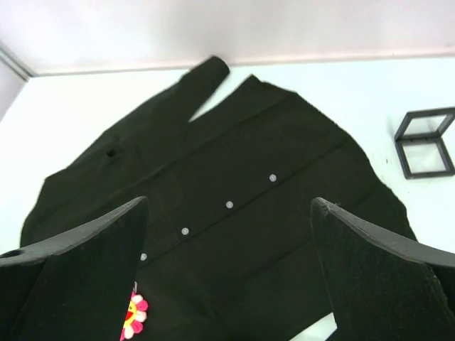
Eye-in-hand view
Could a small leftward step, from the camera's view, help line the gripper up with the untouched pink flower brooch? Answer: yes
From the viewpoint of someone looking back toward the camera, is the untouched pink flower brooch on their left or right? Answer: right
